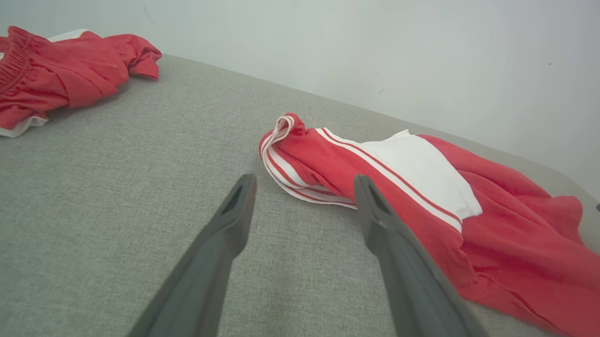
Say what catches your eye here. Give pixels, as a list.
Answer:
- gathered waistband (5,69)

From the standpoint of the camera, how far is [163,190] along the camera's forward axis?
19.5cm

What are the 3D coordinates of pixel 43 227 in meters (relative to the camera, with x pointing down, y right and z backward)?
(0.040, -0.170, -0.155)

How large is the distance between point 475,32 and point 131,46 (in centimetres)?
69.0

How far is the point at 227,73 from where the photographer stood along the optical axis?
1.310ft

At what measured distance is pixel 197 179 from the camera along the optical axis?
0.211 m

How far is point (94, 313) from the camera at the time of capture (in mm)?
136

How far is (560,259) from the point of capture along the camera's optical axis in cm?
22.5

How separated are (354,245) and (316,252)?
35 mm

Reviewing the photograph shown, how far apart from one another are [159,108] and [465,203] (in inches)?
12.75

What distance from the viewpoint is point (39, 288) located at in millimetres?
135

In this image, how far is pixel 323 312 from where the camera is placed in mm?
168

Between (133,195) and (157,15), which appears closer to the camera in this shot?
(133,195)

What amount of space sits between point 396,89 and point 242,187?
64.1 cm

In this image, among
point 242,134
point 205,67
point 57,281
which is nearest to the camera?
point 57,281

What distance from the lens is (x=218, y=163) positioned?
0.228 m

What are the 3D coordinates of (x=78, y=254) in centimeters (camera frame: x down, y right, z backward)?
(5.5, -14.1, -15.2)

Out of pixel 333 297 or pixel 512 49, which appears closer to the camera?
pixel 333 297
